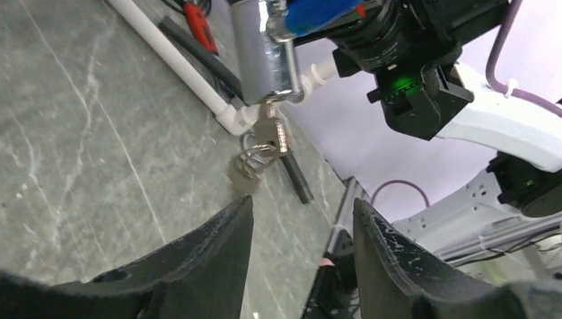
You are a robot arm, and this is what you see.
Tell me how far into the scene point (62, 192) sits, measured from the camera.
It's 410 mm away.
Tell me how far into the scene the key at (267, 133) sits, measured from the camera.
It's 160 mm away.
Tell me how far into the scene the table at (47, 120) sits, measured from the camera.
It's 431 mm away.
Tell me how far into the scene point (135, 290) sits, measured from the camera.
It's 64 mm away.
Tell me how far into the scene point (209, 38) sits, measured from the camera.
It's 705 mm away.
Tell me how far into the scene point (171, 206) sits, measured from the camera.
It's 500 mm away.
